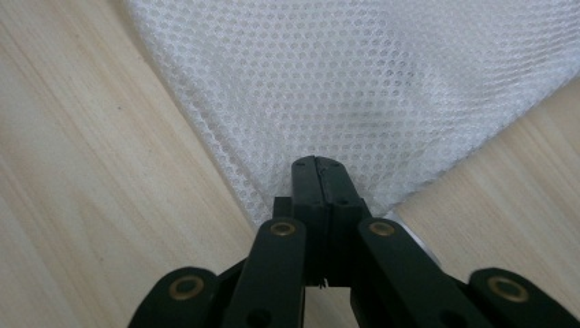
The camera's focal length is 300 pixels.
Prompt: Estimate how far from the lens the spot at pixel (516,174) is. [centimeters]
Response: Approximately 11.6 centimeters.

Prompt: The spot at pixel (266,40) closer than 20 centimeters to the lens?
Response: Yep.

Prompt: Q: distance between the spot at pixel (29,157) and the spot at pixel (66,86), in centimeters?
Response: Approximately 3.0 centimeters.

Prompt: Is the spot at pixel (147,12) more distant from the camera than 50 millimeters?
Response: Yep.

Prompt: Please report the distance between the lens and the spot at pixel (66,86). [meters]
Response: Approximately 0.115 meters.

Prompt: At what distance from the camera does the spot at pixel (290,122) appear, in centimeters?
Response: Approximately 10.3 centimeters.

